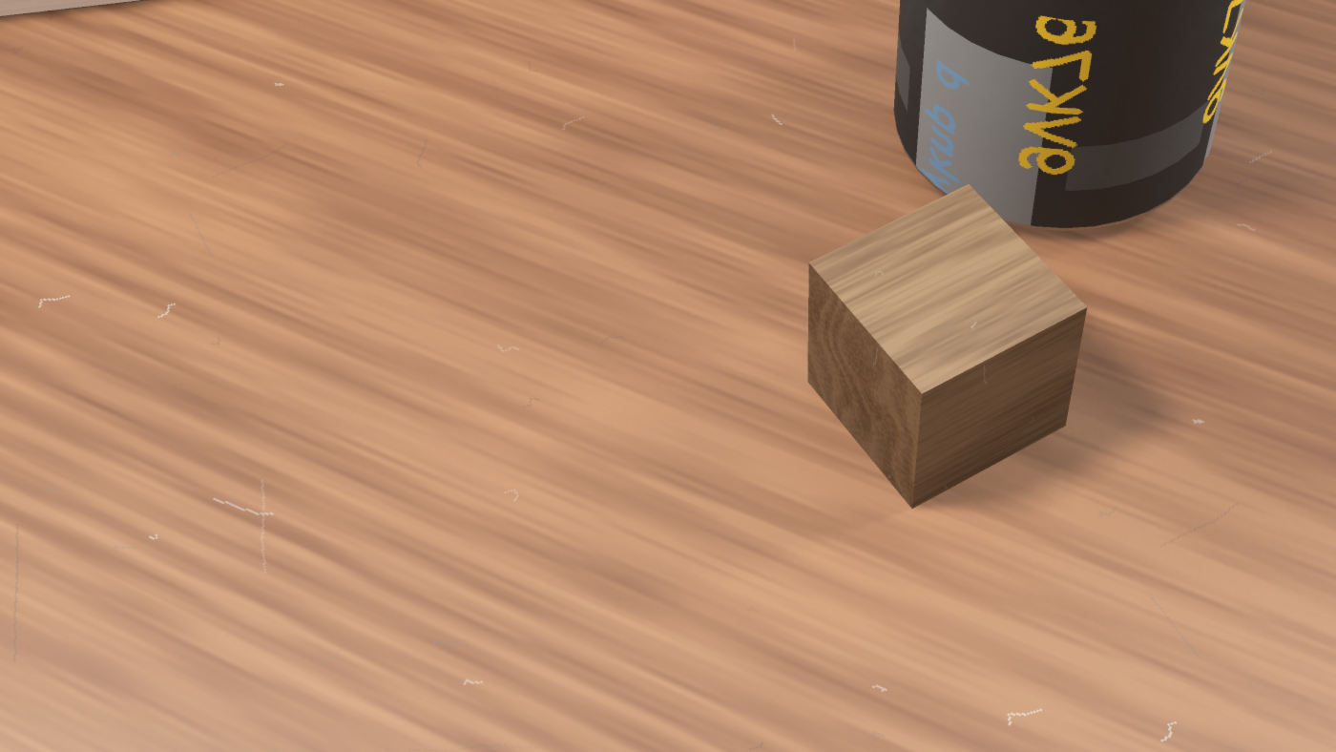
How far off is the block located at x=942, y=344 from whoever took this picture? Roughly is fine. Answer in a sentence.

In camera coordinates, the block located at x=942, y=344 has a depth of 39 centimeters.

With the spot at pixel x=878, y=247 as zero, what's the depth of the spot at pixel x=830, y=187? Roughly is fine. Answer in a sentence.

The extra depth of the spot at pixel x=830, y=187 over the spot at pixel x=878, y=247 is 6 centimeters.

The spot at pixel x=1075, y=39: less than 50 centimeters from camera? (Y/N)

Y

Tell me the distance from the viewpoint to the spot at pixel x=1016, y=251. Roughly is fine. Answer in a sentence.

In this image, the depth of the spot at pixel x=1016, y=251 is roughly 40 centimeters.

